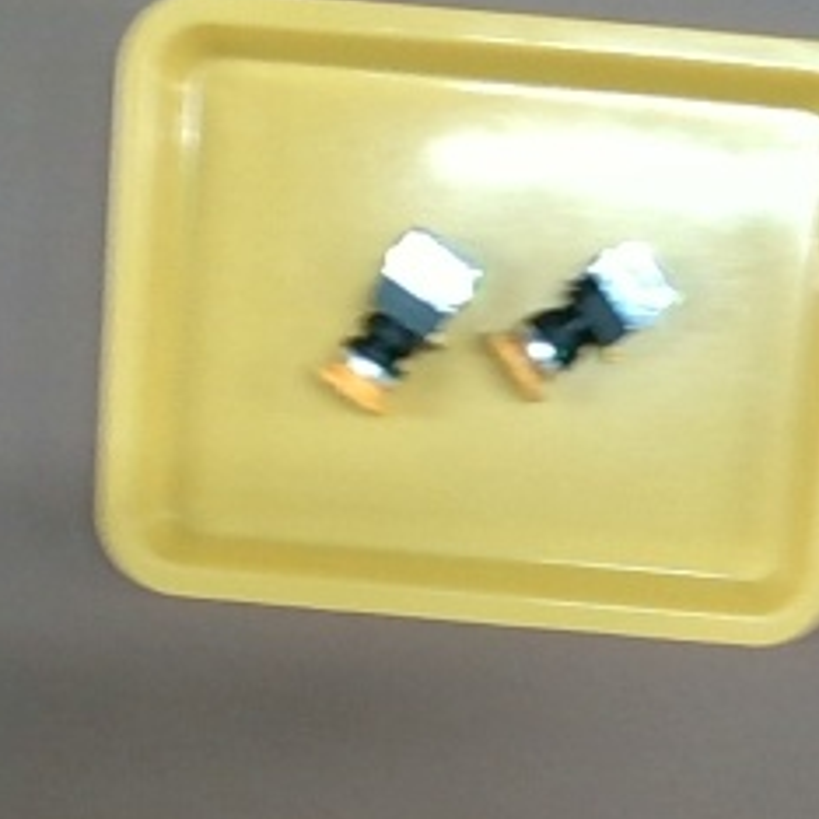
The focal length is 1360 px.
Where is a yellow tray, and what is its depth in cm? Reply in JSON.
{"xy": [670, 502], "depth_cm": 62.9}
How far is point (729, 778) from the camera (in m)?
0.644
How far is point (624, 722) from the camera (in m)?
0.642
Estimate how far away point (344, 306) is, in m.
0.620
